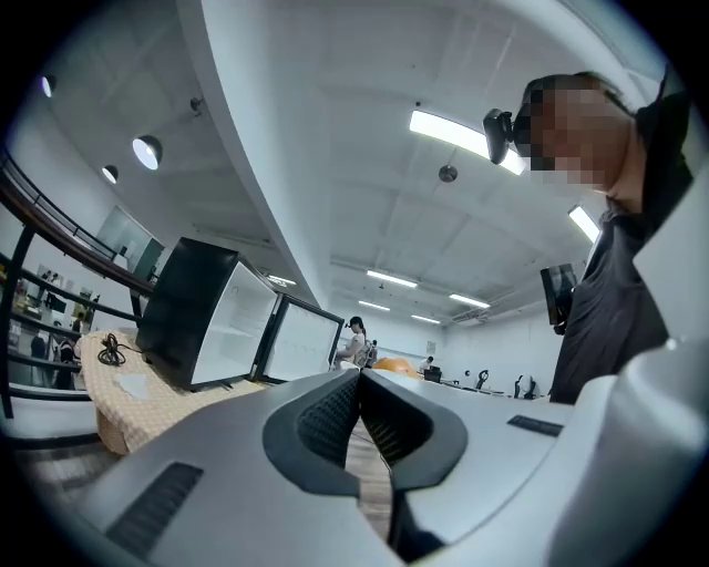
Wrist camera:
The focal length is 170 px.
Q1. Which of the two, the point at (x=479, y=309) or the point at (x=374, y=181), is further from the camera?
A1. The point at (x=479, y=309).

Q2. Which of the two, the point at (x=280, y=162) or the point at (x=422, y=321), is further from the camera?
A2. The point at (x=422, y=321).

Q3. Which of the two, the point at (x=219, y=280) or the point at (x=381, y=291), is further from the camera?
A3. The point at (x=381, y=291).

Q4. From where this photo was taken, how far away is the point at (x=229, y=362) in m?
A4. 0.67 m.

